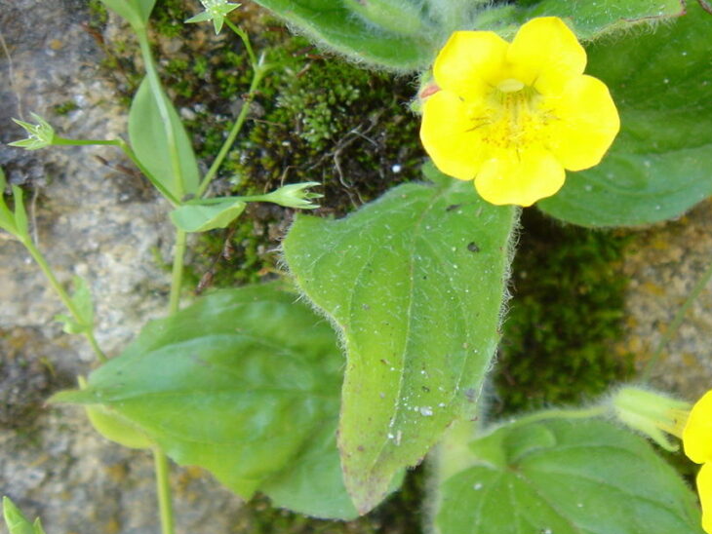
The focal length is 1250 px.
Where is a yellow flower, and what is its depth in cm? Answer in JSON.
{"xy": [517, 112], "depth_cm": 13.3}
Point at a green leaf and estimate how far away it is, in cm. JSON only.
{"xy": [407, 319], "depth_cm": 12.2}
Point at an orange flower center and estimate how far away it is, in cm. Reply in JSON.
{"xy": [511, 116], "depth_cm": 13.2}
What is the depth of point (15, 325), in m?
0.151
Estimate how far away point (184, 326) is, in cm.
13.9
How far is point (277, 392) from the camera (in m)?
0.143
